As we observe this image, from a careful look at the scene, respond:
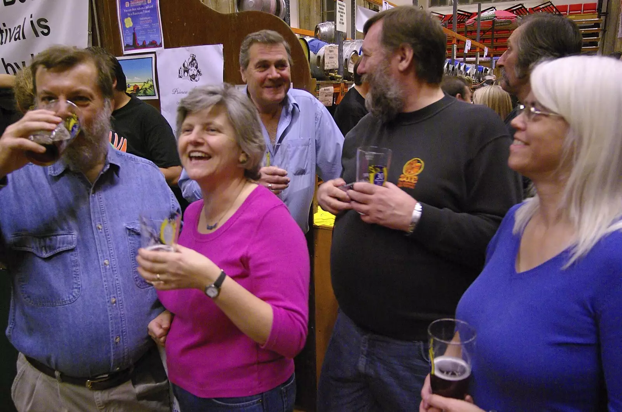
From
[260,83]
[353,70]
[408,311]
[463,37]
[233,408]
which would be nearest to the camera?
[233,408]

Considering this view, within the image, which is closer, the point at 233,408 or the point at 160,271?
the point at 160,271

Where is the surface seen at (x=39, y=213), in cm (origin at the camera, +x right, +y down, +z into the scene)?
(-87, 2, 142)

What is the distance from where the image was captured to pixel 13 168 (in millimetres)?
1282

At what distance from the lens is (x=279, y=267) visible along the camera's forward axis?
1213 millimetres

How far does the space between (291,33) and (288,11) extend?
75 cm

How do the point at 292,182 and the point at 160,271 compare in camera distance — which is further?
the point at 292,182

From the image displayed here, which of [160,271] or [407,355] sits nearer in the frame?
[160,271]

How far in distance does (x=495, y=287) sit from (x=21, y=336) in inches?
57.7

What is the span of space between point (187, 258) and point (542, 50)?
2.17 metres

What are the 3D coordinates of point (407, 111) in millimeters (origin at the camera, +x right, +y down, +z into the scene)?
(353, -343, 1613)

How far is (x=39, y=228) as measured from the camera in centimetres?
141

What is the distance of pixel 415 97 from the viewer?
5.28 ft

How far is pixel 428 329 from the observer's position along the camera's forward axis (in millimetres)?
1104

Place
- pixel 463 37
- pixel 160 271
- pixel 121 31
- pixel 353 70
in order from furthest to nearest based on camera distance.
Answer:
pixel 463 37 > pixel 353 70 > pixel 121 31 > pixel 160 271

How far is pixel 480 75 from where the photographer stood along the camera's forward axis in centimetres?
980

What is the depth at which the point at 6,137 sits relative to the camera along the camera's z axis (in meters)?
1.24

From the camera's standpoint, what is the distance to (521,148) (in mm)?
1114

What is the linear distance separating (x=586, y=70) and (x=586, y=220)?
0.34 m

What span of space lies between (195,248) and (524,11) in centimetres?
1715

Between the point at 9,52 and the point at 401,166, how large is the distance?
3195mm

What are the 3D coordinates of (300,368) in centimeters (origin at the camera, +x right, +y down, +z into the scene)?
(-7, 108, 293)

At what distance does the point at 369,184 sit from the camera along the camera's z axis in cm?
145
